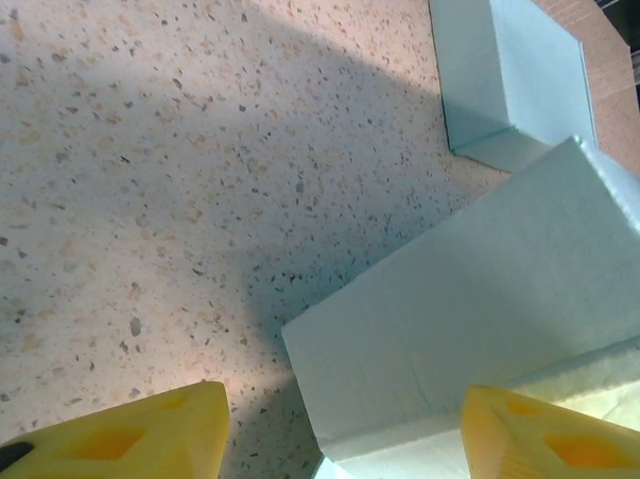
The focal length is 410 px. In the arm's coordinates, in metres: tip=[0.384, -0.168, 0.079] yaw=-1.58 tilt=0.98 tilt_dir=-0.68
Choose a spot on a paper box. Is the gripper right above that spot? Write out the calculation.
Paper box: at (515, 92)
Going straight down, the gripper lands at: (213, 385)
Gap right in the image ≈ 0.148 m
Gap up in the image ≈ 0.158 m
Image right, in the arm's axes = (cos(yaw), sin(yaw)) = (cos(-1.58), sin(-1.58)) = (-0.009, -1.000)
Image up, in the arm's axes = (-sin(yaw), cos(yaw)) = (1.000, -0.009)
Move = gap right * image right + gap up * image up = 0.148 * (-0.009, -1.000) + 0.158 * (1.000, -0.009) = (0.157, -0.149) m
Target = tip + move = (0.384, -0.168) + (0.157, -0.149) = (0.541, -0.317) m
Length of the move = sqrt(0.157^2 + (-0.149)^2) = 0.216 m
Lined up (within 0.02 m)? 0.216 >= 0.02, so no
